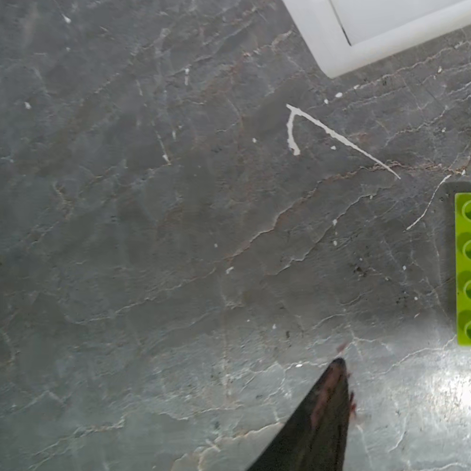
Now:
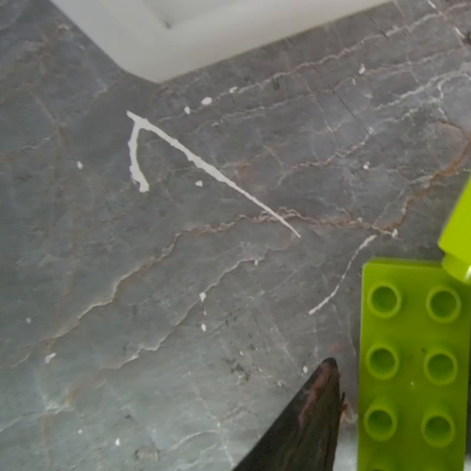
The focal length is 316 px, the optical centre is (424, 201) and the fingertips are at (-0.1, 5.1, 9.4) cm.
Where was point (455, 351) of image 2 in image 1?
out of view
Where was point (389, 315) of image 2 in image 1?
out of view
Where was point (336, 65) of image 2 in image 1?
[423, 68]
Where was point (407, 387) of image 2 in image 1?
out of view
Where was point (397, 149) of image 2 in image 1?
[464, 118]
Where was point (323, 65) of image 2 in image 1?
[415, 68]
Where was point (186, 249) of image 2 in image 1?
[324, 191]
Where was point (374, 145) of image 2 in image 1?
[449, 117]
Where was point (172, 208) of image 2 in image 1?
[315, 165]
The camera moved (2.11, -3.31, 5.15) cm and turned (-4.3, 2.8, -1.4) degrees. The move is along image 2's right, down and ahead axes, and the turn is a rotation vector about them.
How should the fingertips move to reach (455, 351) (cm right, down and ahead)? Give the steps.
In image 1: out of view, so can't triangulate
Estimated depth ≈ 8.6 cm
Right of the camera ≈ 0.8 cm
Down from the camera ≈ 3.8 cm
Offset = (right, down, depth) - fingertips = (0.8, 3.8, 8.6) - (-0.1, 5.1, 9.4) = (0.9, -1.3, -0.8) cm
Between the fingers? maybe
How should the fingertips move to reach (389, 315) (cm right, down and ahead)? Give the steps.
In image 1: out of view, so can't triangulate
Estimated depth ≈ 8.5 cm
Right of the camera ≈ -0.9 cm
Down from the camera ≈ 2.9 cm
Offset = (right, down, depth) - fingertips = (-0.9, 2.9, 8.5) - (-0.1, 5.1, 9.4) = (-0.8, -2.2, -0.9) cm
Between the fingers? no
